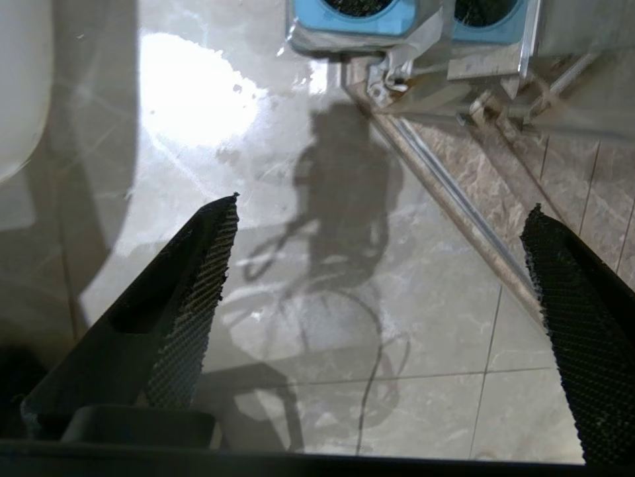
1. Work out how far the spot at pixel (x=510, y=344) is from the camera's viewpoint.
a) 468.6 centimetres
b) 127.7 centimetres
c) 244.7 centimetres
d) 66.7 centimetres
d
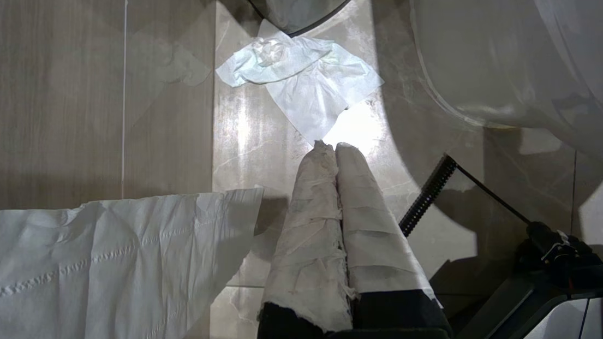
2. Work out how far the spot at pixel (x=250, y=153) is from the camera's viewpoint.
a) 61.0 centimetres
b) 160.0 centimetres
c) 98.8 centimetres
a
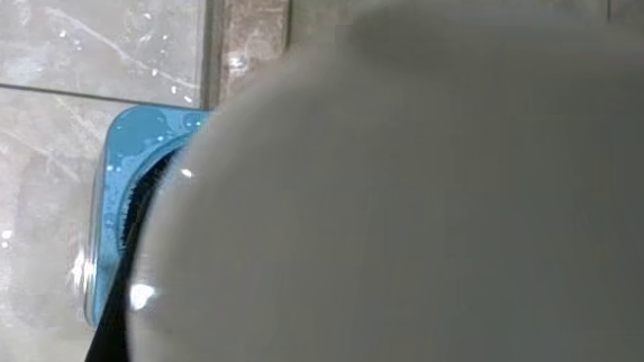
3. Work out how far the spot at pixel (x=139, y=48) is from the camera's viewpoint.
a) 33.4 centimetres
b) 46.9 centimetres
b
